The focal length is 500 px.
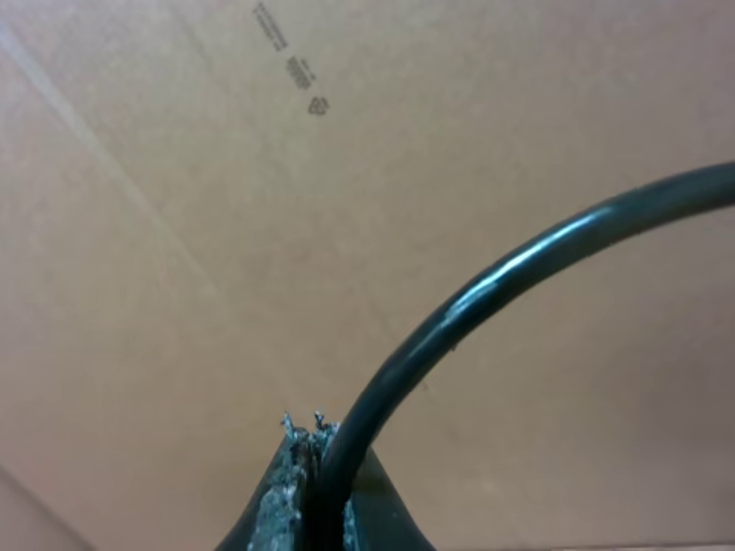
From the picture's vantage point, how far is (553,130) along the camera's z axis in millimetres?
310

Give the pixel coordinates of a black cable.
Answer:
(542,253)

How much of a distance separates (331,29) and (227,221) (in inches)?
6.94

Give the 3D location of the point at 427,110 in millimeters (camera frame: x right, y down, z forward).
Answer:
(38, -106, 321)

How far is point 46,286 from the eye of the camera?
517 mm

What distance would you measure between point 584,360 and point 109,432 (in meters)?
0.599

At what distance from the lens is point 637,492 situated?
0.468 m

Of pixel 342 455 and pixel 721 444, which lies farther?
pixel 721 444

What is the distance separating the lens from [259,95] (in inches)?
13.44

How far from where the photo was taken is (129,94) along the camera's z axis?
0.364 meters

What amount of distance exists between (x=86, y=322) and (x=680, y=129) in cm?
56.3

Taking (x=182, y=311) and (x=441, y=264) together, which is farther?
(x=182, y=311)

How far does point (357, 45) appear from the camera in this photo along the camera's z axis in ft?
1.009

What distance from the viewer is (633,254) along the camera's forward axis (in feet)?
1.125

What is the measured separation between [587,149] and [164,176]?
314 millimetres

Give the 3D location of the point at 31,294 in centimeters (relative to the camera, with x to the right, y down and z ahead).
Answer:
(-37.7, 2.1, 53.2)

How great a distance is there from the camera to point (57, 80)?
1.224 feet

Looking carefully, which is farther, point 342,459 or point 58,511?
point 58,511
